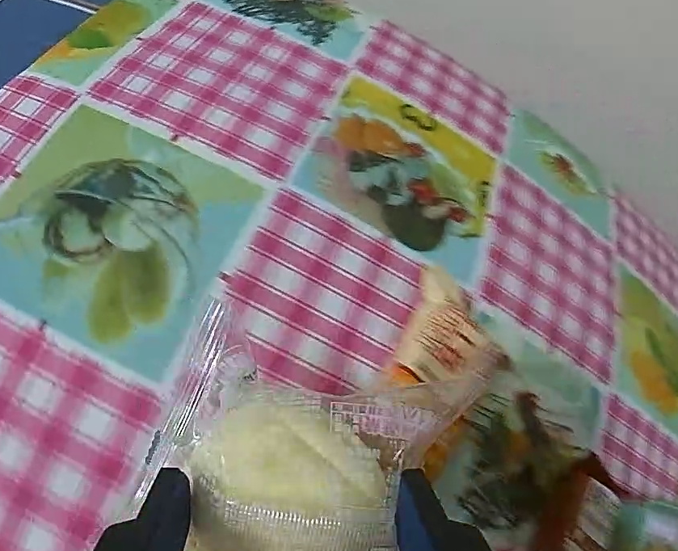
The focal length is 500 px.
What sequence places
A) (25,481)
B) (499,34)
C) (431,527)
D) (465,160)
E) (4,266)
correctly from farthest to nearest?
(499,34)
(465,160)
(4,266)
(25,481)
(431,527)

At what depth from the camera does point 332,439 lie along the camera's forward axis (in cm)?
11.4

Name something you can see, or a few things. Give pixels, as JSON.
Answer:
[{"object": "clear pack", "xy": [290, 494]}]

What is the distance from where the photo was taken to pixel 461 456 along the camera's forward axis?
22.9cm

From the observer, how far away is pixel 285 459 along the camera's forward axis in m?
0.111

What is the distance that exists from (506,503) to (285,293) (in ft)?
0.509

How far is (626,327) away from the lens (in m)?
0.327

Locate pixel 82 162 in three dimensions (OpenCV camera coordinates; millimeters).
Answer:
(-123, -60, 218)

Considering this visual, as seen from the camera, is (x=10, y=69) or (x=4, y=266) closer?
(x=4, y=266)

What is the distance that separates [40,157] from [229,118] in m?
0.103

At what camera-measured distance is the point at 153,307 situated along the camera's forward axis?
0.201 metres

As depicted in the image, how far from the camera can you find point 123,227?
21.2 centimetres

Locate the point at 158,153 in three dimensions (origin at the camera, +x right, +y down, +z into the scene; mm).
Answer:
(-89, -64, 236)

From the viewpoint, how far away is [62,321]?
181mm

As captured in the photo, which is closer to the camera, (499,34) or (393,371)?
(393,371)

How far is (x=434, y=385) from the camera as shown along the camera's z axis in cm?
19.4

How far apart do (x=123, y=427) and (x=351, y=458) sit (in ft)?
0.347

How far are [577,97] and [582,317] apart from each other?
19.7 cm
